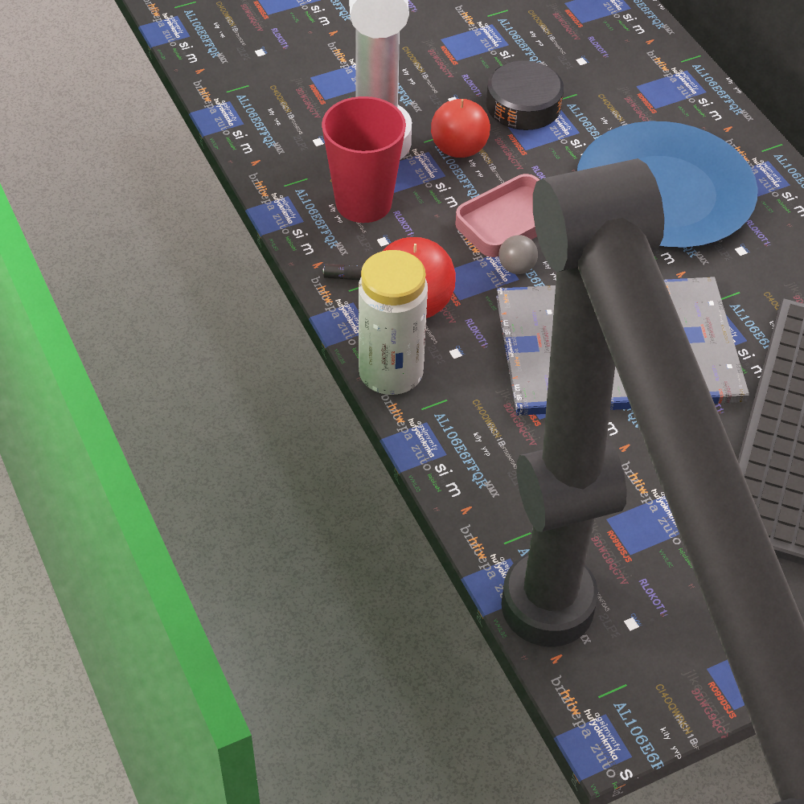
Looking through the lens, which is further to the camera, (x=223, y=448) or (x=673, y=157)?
(x=223, y=448)

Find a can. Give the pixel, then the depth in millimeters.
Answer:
(524, 95), 1691 millimeters

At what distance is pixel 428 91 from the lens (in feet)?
5.723

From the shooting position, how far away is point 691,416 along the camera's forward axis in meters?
0.903

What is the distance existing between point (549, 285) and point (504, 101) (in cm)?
24.7

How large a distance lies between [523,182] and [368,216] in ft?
0.572

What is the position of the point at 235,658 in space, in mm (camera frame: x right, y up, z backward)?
(-233, -358, -2142)

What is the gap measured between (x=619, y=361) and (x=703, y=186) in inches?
30.17

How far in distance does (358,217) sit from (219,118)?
0.225 metres

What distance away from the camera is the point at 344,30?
71.21 inches

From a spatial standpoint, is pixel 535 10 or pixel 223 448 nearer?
pixel 535 10

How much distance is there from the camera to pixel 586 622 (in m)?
1.293

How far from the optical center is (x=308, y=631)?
2170 millimetres

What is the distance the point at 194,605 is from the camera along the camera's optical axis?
2.192 metres

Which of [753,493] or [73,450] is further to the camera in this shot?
[753,493]

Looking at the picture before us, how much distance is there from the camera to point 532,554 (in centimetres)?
124.6

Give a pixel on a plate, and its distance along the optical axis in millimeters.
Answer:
[685,178], 1659 millimeters

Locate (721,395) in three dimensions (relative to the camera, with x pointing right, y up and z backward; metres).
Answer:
(0.306, 0.007, -1.463)

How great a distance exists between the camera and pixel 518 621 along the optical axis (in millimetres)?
1289
